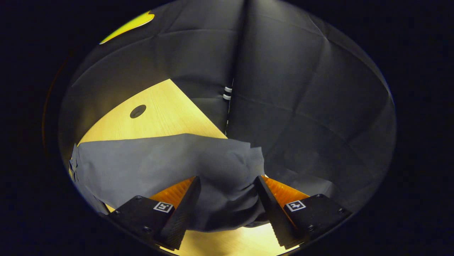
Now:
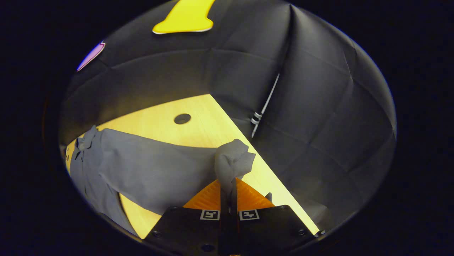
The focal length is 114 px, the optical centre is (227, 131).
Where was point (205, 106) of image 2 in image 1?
[163, 93]
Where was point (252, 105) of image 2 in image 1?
[220, 80]
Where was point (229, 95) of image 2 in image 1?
[191, 75]
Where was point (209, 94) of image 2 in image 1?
[169, 79]
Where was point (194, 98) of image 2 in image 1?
[153, 87]
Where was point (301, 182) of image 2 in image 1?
[296, 157]
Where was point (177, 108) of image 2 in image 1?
[135, 102]
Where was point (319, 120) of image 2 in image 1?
[299, 83]
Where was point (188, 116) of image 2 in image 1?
[144, 106]
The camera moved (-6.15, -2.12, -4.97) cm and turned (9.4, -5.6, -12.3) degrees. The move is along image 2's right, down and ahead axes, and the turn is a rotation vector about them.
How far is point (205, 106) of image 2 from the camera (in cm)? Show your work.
Match in image 1: (163, 93)
Lens distortion: too large to triangulate
Estimated depth ≈ 38.3 cm
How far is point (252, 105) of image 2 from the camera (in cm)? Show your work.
Match in image 1: (220, 80)
Lens distortion: too large to triangulate
Estimated depth ≈ 49.9 cm
